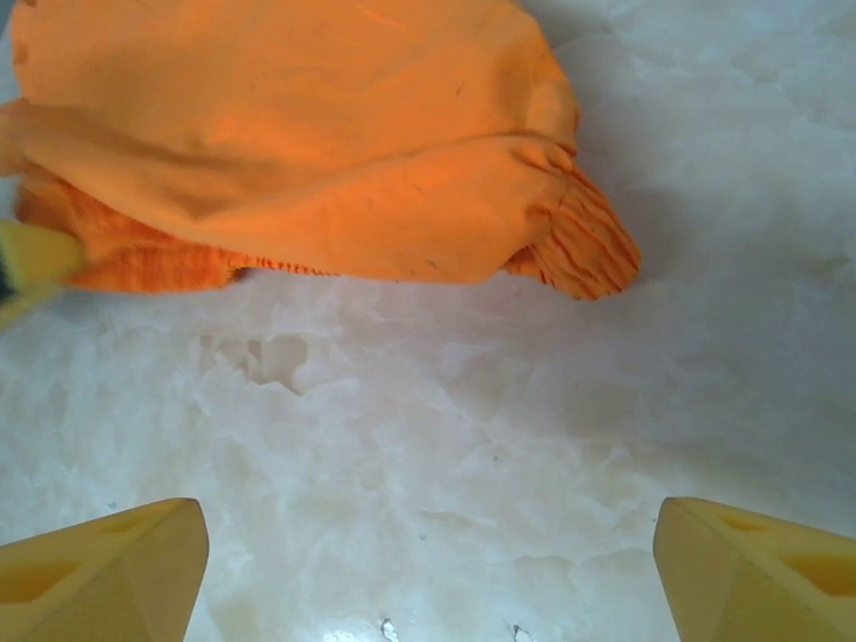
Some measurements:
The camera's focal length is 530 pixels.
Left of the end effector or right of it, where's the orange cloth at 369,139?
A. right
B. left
B
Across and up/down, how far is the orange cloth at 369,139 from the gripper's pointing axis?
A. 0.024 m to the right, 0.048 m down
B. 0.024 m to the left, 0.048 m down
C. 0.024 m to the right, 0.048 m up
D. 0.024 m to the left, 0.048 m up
D
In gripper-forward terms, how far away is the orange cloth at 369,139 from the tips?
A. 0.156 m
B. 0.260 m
A
